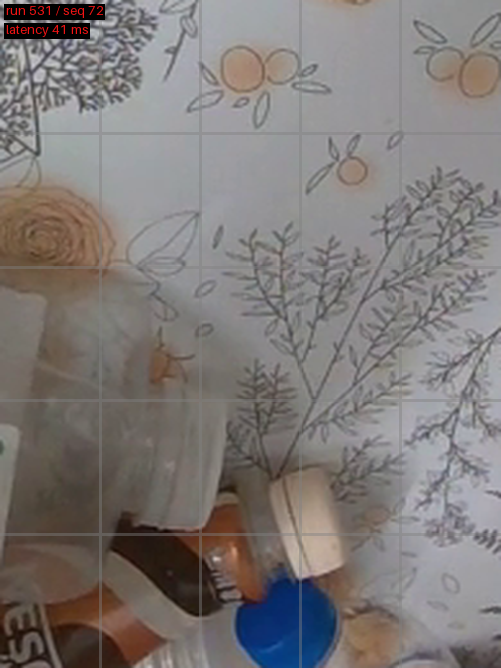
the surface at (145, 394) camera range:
30.9 cm
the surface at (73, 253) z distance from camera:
28.7 cm
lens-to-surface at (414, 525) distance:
36.5 cm
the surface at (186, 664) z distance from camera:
33.9 cm
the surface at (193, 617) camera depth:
32.8 cm
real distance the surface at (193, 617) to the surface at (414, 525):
8.6 cm
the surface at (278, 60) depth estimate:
24.7 cm
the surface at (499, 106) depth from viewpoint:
25.5 cm
